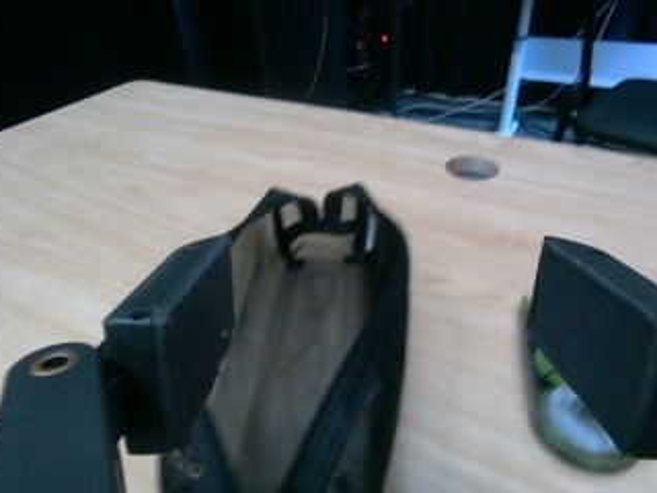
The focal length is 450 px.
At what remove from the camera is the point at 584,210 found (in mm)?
351

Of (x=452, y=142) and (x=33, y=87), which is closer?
(x=452, y=142)

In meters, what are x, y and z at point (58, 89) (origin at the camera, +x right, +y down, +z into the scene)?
(-0.688, -0.401, 1.145)

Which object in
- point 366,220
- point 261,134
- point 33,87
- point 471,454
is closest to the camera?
point 471,454

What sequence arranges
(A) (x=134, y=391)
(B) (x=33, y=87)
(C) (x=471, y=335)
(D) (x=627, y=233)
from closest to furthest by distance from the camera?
(A) (x=134, y=391) < (C) (x=471, y=335) < (D) (x=627, y=233) < (B) (x=33, y=87)

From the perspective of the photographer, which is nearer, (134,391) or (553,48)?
(134,391)

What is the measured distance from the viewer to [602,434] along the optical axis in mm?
191

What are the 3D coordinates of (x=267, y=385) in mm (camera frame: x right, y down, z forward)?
(-32, 74, 240)

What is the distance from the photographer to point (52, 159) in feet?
1.601

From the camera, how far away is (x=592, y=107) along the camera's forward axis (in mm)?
939

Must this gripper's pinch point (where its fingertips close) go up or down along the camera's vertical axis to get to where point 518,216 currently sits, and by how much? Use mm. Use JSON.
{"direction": "up", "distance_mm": 30}

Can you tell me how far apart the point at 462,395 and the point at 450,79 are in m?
2.095

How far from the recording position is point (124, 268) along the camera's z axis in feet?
1.078

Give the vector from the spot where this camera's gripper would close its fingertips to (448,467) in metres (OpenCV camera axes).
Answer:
(0.043, 0.093, 0.087)

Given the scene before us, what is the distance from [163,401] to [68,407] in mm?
15

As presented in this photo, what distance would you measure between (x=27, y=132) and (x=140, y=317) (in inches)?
24.48

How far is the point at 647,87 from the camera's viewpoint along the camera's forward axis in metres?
1.010

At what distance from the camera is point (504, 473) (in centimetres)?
19.5

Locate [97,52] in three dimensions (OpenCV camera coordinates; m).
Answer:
(-0.639, -0.538, 1.242)

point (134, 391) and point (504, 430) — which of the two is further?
point (504, 430)

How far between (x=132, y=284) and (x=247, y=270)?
91 mm

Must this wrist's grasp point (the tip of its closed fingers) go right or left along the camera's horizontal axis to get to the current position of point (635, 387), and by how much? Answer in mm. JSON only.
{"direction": "right", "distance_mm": 37}

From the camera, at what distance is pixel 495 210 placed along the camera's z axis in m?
0.359

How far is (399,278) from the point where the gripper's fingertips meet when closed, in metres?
0.088

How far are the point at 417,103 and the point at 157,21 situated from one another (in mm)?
1200

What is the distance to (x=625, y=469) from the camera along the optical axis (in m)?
0.193

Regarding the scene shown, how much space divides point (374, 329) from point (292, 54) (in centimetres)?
158.1
